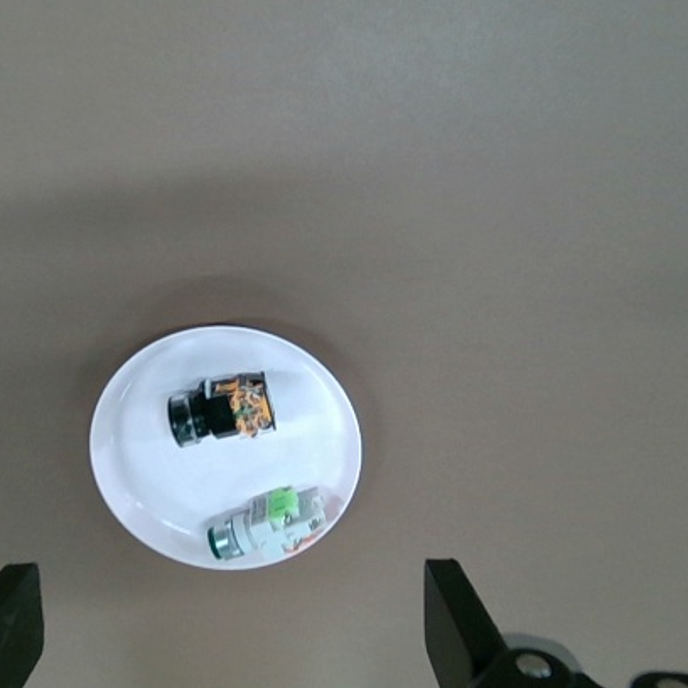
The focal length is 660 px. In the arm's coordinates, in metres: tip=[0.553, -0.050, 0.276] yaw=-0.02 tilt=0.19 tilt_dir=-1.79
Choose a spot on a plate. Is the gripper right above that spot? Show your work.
Plate: pixel (167, 489)
Going straight down, the gripper lands at: (269, 301)
Error right in the picture ~ -0.075 m
Error up in the picture ~ -0.139 m
Picture right, in the arm's axes = (cos(yaw), sin(yaw)) = (cos(-0.02), sin(-0.02)) = (1.000, -0.020)
Picture up, in the arm's axes = (-sin(yaw), cos(yaw)) = (0.020, 1.000)
Move = error right * picture right + error up * picture up = -0.075 * (1.000, -0.020) + (-0.139) * (0.020, 1.000) = (-0.078, -0.138) m
Goal = tip + move = (0.553, -0.050) + (-0.078, -0.138) = (0.475, -0.188) m
Length of the move = sqrt((-0.078)**2 + (-0.138)**2) = 0.159 m
Lined up (within 0.02 m)? 0.159 >= 0.02, so no
